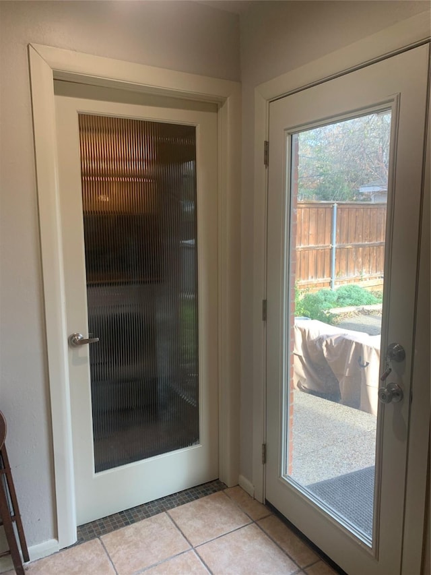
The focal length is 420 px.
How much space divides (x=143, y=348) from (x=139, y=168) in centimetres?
91

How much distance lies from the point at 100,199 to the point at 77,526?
1624 millimetres

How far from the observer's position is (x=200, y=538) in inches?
80.9

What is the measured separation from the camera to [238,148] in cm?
222

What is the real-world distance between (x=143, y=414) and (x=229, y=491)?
691 mm

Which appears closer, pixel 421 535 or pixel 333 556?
pixel 421 535

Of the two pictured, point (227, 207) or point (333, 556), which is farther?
point (227, 207)

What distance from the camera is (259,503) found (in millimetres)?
2301

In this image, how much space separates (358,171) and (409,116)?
0.28m

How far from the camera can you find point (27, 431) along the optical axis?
1.87m

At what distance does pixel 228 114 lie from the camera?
218 cm

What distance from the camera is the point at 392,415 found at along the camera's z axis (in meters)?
1.55

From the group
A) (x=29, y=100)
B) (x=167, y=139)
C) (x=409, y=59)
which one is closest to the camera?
(x=409, y=59)

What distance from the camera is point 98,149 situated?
1982 mm

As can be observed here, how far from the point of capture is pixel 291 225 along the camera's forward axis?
6.45ft

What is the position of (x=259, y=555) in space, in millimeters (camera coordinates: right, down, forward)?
(204, 1234, 1950)

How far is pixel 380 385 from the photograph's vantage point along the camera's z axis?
5.24 feet

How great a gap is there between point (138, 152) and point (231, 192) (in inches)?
20.4

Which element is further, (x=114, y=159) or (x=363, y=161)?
(x=114, y=159)

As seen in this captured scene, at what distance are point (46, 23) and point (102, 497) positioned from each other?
7.24 ft

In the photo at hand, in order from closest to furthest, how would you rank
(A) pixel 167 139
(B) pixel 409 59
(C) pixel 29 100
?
(B) pixel 409 59 < (C) pixel 29 100 < (A) pixel 167 139

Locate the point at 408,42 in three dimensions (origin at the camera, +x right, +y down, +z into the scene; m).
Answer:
(0.63, -0.80, 1.38)

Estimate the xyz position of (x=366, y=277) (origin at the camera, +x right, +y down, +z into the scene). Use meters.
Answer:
(0.58, -0.04, 1.63)
